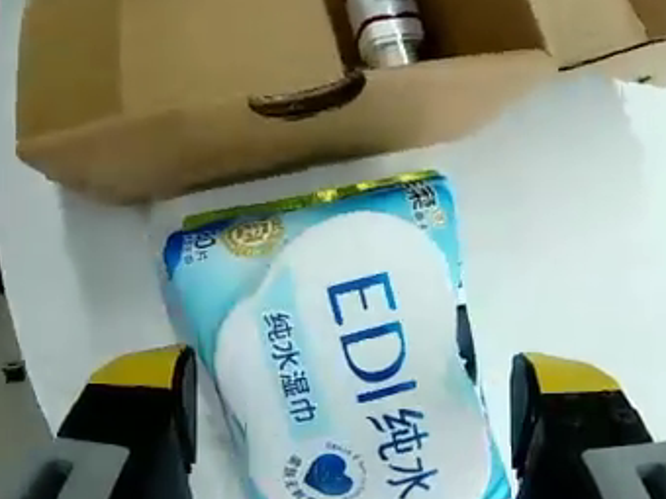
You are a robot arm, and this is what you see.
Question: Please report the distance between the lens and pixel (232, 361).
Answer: It's roughly 11.3 cm from the lens.

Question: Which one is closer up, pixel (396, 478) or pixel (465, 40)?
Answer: It looks like pixel (396, 478) is nearer.

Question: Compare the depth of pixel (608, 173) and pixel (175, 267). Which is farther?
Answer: The farther one is pixel (608, 173).

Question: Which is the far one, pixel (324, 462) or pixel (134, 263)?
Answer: The farther one is pixel (134, 263).

